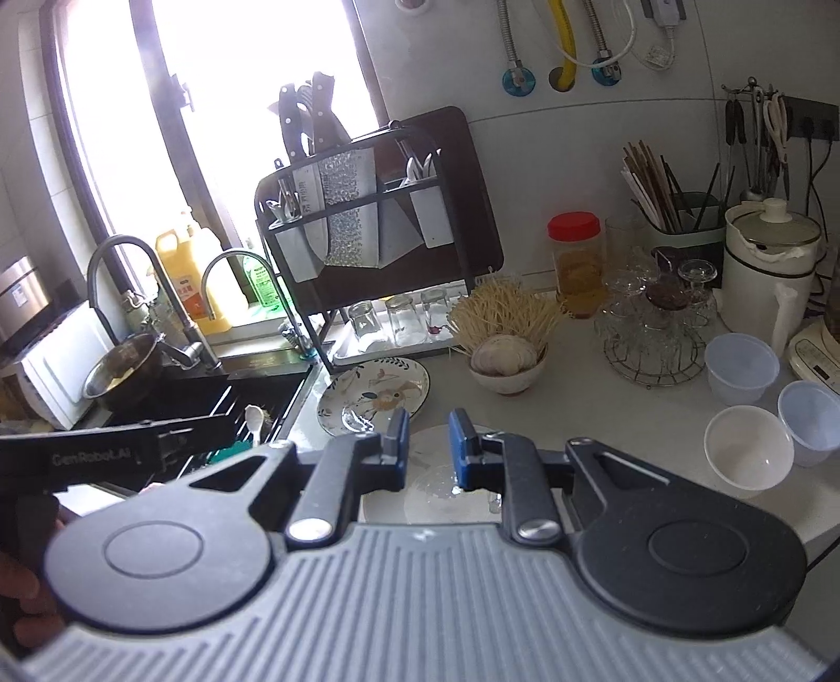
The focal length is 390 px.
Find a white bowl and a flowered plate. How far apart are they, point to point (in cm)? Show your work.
White bowl: at (514, 384), depth ~ 49.5 cm
Flowered plate: at (363, 398), depth ~ 61.0 cm
Offset in the image plane ~ 22.0 cm
Depth offset = 61.0 - 49.5 = 11.5 cm
Total distance = sqrt(offset in the image plane**2 + depth offset**2) = sqrt(22.0**2 + 11.5**2) = 24.8 cm
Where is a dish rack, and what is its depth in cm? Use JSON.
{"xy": [395, 131], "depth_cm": 51.4}
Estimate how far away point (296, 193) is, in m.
0.54
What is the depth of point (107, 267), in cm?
101.7
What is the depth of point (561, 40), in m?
0.45
